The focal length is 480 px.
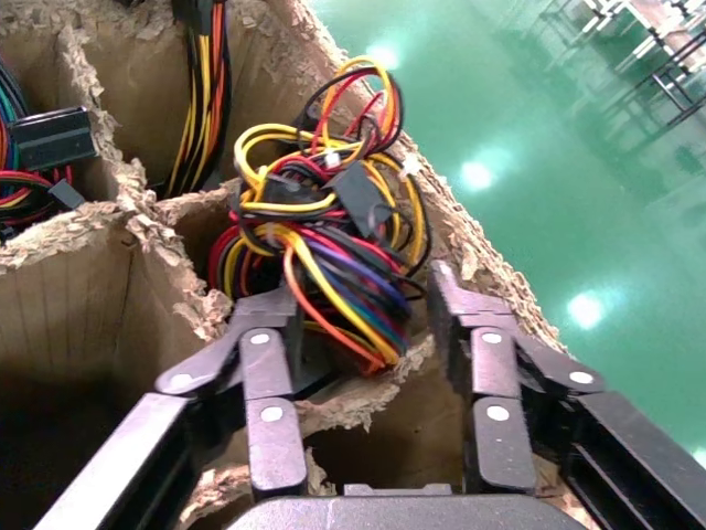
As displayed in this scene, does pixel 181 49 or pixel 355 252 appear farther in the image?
pixel 181 49

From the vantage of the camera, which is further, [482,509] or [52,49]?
[52,49]

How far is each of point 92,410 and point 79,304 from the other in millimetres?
142

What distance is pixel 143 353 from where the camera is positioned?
0.706 ft

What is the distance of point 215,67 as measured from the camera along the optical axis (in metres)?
0.220

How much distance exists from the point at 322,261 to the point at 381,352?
3.8cm

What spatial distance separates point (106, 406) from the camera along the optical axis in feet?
0.957

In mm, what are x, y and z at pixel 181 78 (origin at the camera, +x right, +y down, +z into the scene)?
(-81, -88, 224)

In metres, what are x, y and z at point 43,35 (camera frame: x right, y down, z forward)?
(-0.114, -0.084, 0.172)

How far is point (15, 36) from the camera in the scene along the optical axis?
0.543 feet

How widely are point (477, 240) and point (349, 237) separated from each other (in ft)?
0.177

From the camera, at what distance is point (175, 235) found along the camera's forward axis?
0.544ft

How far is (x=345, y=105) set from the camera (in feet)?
0.688

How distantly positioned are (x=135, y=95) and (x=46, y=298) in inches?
4.08

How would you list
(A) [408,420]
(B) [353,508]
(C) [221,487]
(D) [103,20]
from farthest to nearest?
(A) [408,420] > (D) [103,20] > (C) [221,487] > (B) [353,508]

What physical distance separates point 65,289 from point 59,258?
0.020m

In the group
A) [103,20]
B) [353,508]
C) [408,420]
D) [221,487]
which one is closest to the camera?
[353,508]

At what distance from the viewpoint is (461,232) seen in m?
0.182

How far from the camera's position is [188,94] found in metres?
0.233

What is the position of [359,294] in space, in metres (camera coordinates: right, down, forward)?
(0.002, 0.010, 0.157)

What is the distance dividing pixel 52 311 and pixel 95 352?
0.059 m

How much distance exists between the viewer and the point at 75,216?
5.86 inches

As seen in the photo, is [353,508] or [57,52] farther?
[57,52]
